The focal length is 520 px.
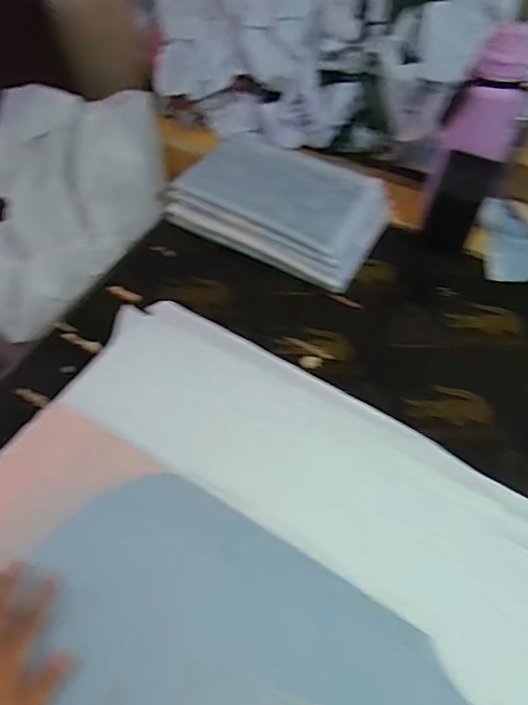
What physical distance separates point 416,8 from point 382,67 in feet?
0.298

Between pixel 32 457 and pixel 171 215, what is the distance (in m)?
0.444

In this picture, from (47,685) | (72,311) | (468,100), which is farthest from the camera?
(72,311)

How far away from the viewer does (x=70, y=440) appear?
23.17 inches

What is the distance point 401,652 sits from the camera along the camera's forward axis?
1.673 feet

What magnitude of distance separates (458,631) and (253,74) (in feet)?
2.910

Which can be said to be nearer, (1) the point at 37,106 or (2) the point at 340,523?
(2) the point at 340,523

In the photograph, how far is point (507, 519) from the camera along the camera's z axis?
56.9 centimetres

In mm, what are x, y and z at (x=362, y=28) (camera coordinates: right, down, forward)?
(158, -517, 824)

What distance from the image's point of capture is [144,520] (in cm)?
57.2

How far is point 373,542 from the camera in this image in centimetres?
56.6

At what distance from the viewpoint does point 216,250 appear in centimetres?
81.8

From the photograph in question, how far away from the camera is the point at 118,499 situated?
572 mm

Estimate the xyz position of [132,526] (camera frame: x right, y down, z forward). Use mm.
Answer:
(-145, 191, 566)

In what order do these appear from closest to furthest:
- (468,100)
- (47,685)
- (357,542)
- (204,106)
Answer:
1. (47,685)
2. (357,542)
3. (468,100)
4. (204,106)

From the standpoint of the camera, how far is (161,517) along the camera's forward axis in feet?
1.898

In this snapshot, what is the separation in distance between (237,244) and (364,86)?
1.114 feet

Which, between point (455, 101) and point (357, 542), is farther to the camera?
point (455, 101)

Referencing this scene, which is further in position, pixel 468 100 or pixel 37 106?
pixel 37 106

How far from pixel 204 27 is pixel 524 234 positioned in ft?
2.143

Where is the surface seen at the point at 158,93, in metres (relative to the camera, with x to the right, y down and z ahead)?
(-0.191, -0.469, 0.937)

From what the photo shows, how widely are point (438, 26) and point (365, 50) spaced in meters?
0.112

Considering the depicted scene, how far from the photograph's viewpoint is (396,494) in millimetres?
577
